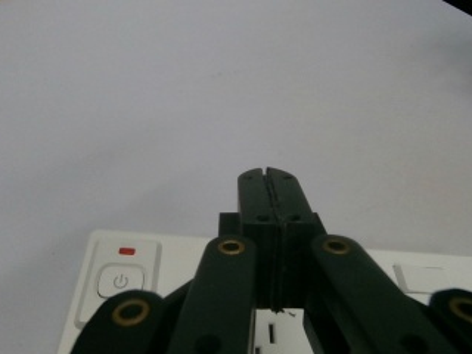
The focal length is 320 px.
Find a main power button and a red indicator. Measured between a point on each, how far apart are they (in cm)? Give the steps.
Main power button: at (121, 276), depth: about 13.4 cm
Red indicator: at (126, 251), depth: about 14.1 cm
Difference across the image: about 0.9 cm
Depth difference = 14.1 - 13.4 = 0.7 cm
Total distance = sqrt(difference across the image^2 + depth difference^2) = sqrt(0.9^2 + 0.7^2) = 1.1 cm
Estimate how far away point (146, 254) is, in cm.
14.2
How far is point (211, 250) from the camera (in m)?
0.07
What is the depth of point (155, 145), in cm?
21.5
